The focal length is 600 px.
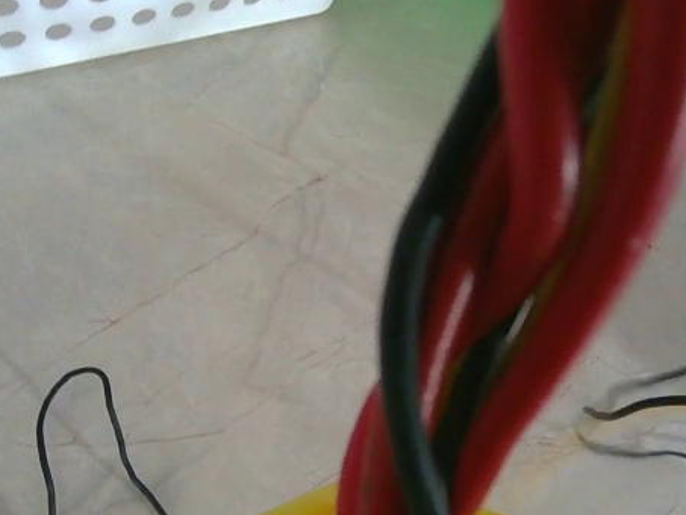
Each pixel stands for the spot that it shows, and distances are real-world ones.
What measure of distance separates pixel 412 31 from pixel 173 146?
5.29 inches

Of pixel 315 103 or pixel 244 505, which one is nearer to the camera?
pixel 244 505

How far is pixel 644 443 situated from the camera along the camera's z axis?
24.4 centimetres

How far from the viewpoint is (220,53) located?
0.25m

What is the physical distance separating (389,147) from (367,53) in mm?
49

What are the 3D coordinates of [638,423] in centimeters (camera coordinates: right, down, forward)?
(12.8, 7.2, 24.7)

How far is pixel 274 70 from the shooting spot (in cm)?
25.7

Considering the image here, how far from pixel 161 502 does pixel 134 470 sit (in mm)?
13

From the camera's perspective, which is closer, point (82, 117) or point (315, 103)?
point (82, 117)

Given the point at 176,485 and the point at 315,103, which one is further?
the point at 315,103

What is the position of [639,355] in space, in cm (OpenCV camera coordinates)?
(13.5, 4.4, 26.1)

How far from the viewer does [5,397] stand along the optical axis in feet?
0.59

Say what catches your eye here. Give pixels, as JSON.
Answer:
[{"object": "cables", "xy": [561, 226]}, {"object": "black strand", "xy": [120, 438]}]

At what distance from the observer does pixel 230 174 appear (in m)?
0.23

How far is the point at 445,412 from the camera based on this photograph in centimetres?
5.1

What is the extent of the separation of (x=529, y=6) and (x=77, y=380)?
184 millimetres

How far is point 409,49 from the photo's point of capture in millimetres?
287

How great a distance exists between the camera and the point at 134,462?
184mm
